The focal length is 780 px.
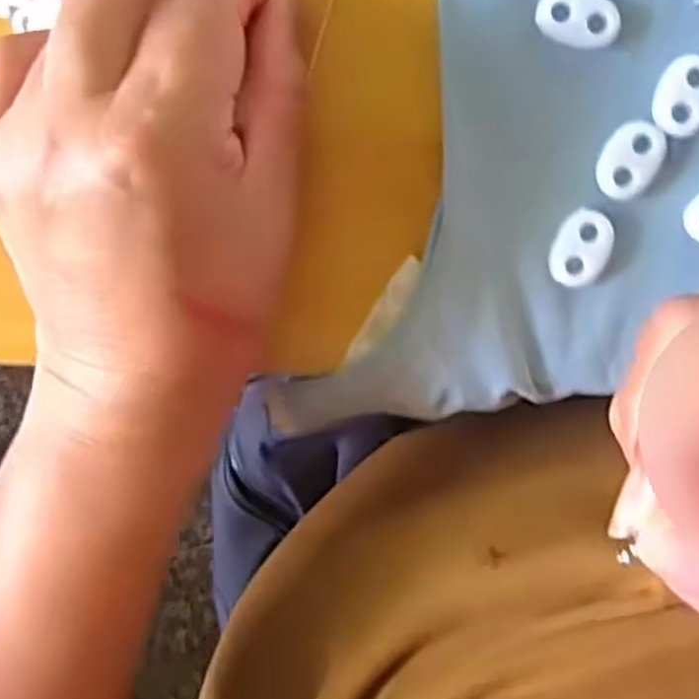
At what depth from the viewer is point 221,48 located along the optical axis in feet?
0.559

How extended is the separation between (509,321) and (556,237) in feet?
0.091

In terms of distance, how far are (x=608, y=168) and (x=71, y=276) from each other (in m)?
0.145

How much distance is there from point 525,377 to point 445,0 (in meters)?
0.111

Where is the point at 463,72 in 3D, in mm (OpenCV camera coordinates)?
(32, -77, 207)

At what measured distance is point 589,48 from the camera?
20.3cm

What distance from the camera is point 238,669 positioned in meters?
0.328

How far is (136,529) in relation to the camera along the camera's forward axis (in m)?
0.216

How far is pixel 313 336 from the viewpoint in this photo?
0.780 ft

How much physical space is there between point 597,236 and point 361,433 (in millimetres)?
137

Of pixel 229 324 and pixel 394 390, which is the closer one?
pixel 229 324

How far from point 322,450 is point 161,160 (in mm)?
184

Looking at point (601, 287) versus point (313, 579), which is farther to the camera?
point (313, 579)

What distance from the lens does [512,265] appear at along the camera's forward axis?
0.736 ft

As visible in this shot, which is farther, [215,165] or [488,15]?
[488,15]

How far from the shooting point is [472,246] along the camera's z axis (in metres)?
0.222

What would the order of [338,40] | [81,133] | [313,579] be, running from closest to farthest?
[81,133], [338,40], [313,579]

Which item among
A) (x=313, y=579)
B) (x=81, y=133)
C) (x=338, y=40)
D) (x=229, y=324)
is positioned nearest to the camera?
(x=81, y=133)

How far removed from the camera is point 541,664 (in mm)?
237

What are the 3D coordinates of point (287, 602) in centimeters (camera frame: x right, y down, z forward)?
(-2.3, 9.0, 31.6)

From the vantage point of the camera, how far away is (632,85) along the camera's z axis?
8.15 inches

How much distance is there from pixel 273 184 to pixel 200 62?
40 mm

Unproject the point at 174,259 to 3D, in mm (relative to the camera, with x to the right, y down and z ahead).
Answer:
(-40, -21, 176)
